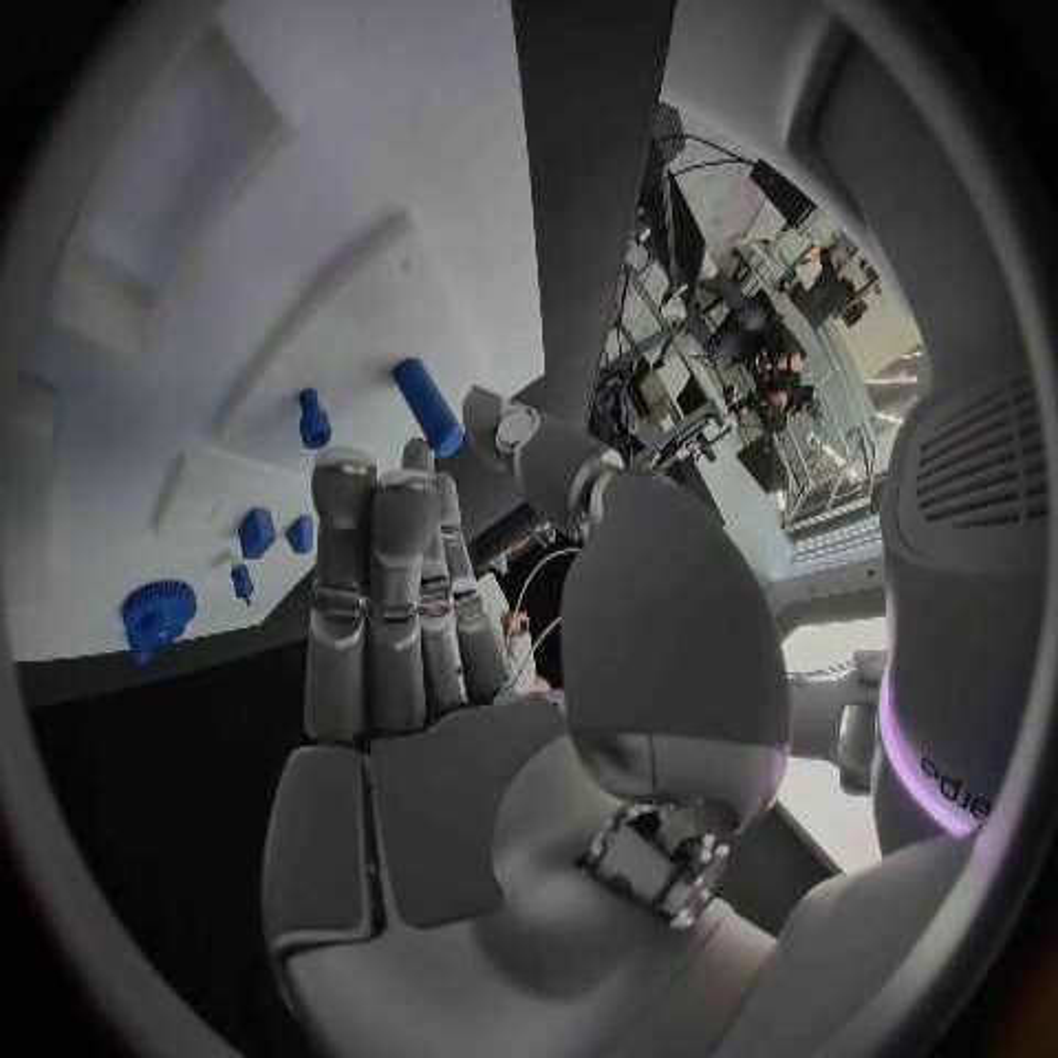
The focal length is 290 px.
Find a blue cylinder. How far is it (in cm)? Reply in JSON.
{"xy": [441, 430], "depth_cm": 12.3}
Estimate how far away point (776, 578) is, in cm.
254.2
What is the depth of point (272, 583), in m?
0.216
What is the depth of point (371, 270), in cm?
8.1
